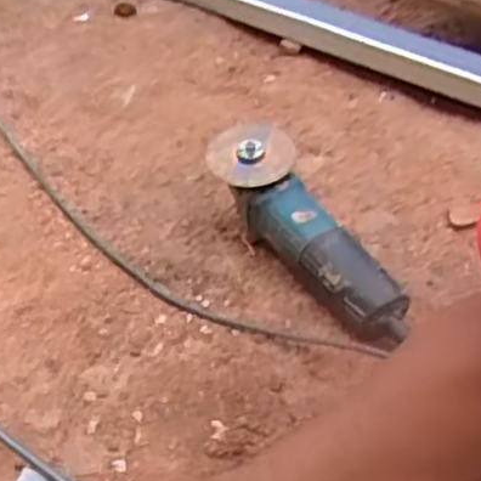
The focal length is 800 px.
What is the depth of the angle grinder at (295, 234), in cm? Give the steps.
Edge pixels: (230, 128), (394, 345)
Physical size ≈ 27.3 cm
Size in pixels = √((394 - 230)² + (345 - 128)²) = 272 px
Depth = focal length × physical size / size in pixels = 800 × 27.3 / 272 = 80.3 cm
